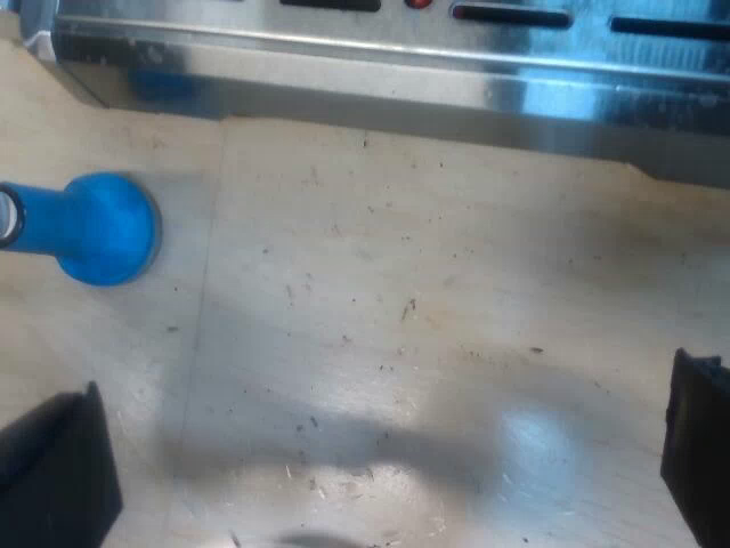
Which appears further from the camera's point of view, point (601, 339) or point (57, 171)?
point (57, 171)

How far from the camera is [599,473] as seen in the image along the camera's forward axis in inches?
10.26

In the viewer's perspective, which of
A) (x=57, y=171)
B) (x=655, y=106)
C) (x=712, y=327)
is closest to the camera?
(x=655, y=106)

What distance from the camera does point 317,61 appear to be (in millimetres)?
236

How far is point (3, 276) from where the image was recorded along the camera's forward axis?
33.7 cm

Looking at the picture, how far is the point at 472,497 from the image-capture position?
273 millimetres

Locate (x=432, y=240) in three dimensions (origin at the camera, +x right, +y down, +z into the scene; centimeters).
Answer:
(2.3, -1.8, 27.9)

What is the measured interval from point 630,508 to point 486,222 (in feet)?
0.39

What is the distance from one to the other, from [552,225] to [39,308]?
0.779ft

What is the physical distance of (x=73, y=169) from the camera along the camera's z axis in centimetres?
32.7

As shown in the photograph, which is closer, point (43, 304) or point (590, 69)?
point (590, 69)

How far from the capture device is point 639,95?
0.20m

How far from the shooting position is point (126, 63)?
260 millimetres

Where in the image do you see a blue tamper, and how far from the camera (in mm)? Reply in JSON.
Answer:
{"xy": [103, 227], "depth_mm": 291}

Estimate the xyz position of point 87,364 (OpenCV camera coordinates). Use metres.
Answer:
(-0.133, 0.036, 0.323)

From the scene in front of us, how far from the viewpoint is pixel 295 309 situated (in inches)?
11.62

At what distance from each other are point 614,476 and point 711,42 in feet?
0.50

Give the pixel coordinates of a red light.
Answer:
[420, 3]

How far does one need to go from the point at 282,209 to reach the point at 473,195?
0.269 ft
